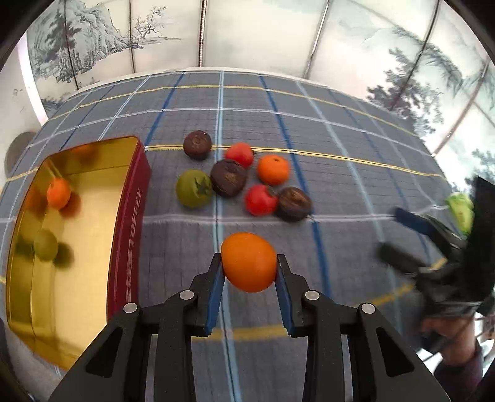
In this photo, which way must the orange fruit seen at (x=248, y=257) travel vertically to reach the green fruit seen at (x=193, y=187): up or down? Up
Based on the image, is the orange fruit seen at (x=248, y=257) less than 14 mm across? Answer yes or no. No
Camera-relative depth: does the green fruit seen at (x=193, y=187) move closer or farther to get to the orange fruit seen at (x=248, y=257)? Closer
